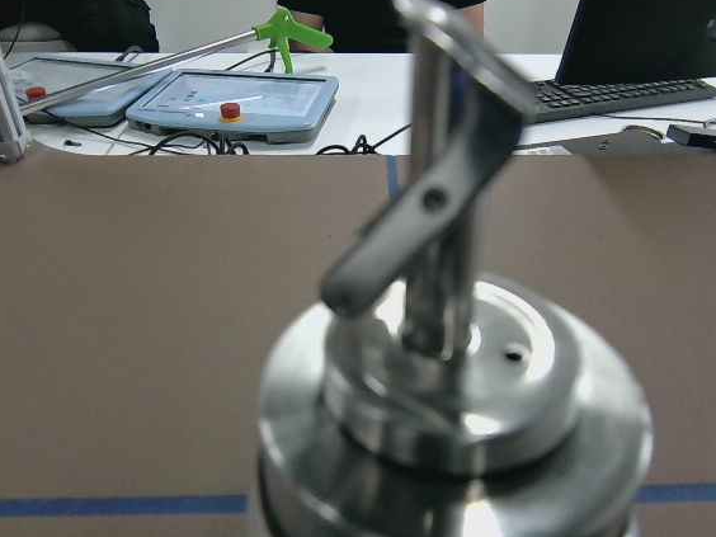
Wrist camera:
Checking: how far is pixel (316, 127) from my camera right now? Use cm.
Maybe 88.6 cm.
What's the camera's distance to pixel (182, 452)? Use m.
Estimated at 0.326 m.
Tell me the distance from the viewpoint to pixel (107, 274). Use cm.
Looks like 45.4 cm.
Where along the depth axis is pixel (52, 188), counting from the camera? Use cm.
Approximately 55.8 cm.
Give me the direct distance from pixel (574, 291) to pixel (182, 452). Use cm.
Straight line: 29.9 cm.
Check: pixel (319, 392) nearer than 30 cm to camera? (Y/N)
Y
